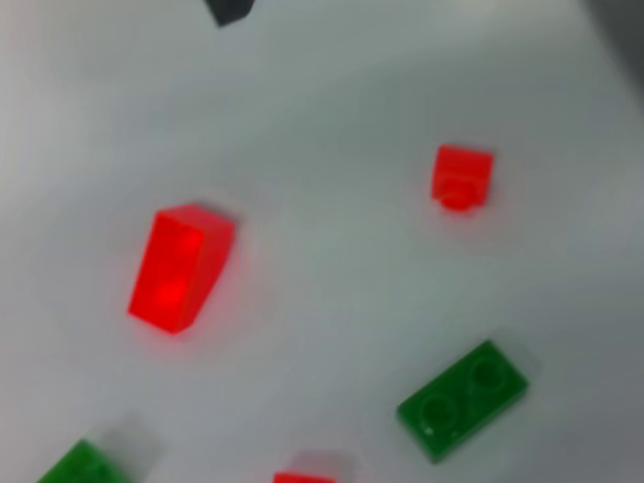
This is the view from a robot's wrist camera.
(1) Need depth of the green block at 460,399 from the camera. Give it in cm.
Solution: 20.0 centimeters
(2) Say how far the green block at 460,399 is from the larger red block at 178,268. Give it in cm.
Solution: 8.2 centimeters
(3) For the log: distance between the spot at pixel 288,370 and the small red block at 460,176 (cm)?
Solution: 7.2 centimeters
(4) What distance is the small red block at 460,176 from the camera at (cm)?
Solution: 21.9 centimeters
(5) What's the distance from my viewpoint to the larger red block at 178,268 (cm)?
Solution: 21.3 centimeters
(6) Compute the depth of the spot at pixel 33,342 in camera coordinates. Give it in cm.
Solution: 22.6 centimeters
